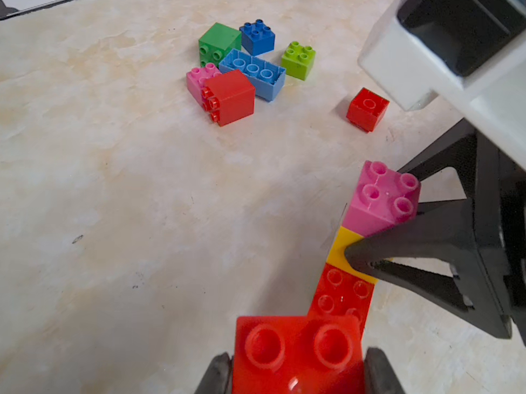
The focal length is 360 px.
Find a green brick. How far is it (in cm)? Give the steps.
Location: (219, 40)
Endpoints: (199, 55), (236, 29)
Size in pixels = sqrt((236 - 199)^2 + (55 - 29)^2) = 45 px
Actual size: about 4.9 cm
Depth = focal length * actual size / size in pixels = 360 * 4.9 / 45 = 39.2 cm
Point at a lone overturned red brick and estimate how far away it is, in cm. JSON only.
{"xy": [368, 109], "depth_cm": 36.6}
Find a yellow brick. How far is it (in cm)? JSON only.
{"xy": [339, 247], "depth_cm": 20.0}
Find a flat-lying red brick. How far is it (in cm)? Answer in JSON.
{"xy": [341, 302], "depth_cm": 20.3}
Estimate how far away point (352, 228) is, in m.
0.192
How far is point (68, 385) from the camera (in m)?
0.214
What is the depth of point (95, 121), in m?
0.335
